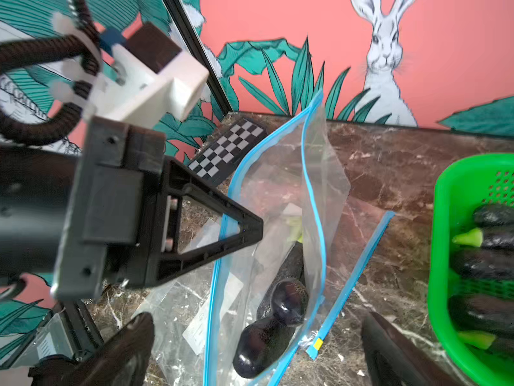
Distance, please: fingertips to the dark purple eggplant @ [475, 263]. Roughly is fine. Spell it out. three hundred forty millimetres
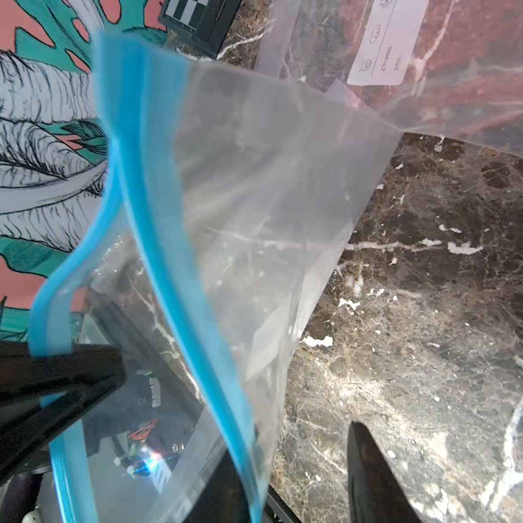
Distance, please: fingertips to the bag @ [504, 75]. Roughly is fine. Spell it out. two hundred forty-seven millimetres
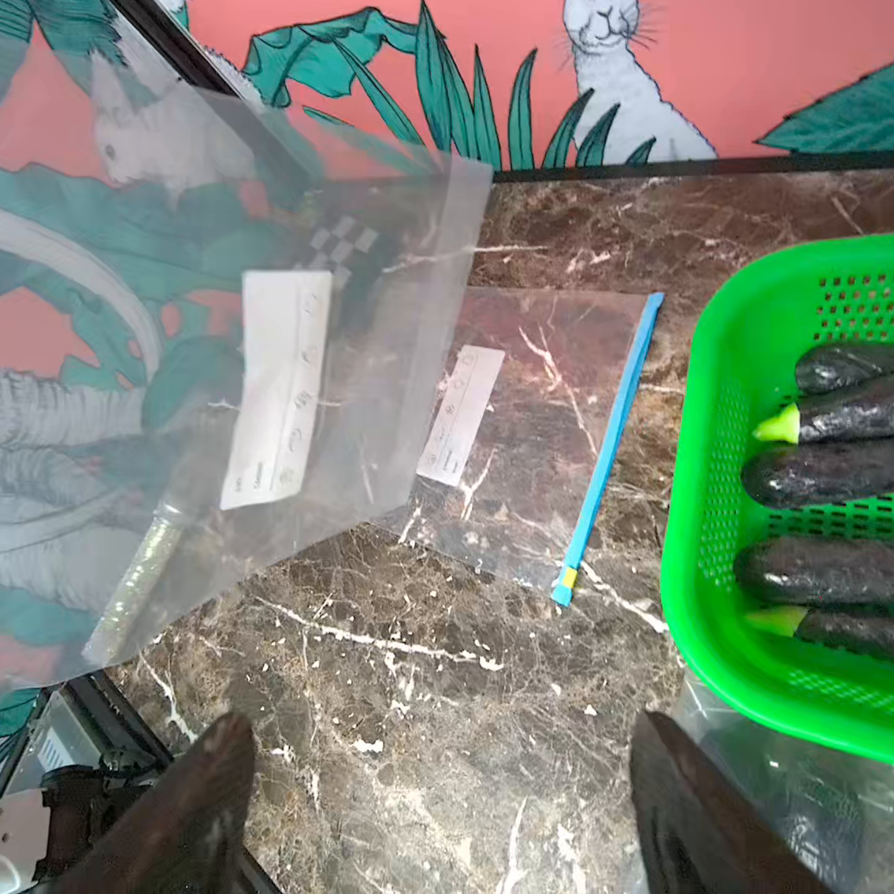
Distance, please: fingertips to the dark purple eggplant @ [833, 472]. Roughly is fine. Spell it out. three hundred forty-two millimetres
